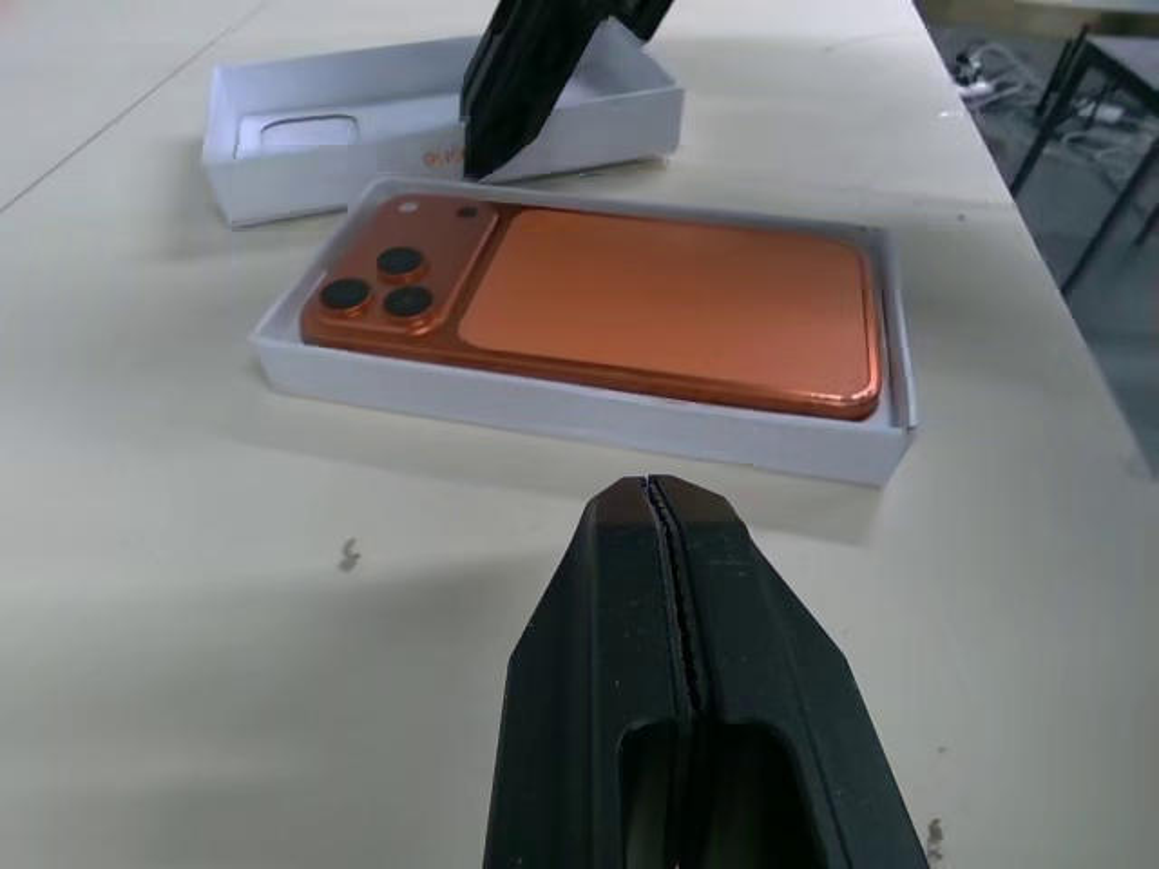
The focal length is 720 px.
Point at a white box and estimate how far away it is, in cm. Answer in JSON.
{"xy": [544, 402], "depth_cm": 19.0}
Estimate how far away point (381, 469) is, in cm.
19.9
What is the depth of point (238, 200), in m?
0.270
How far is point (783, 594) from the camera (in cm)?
6.9
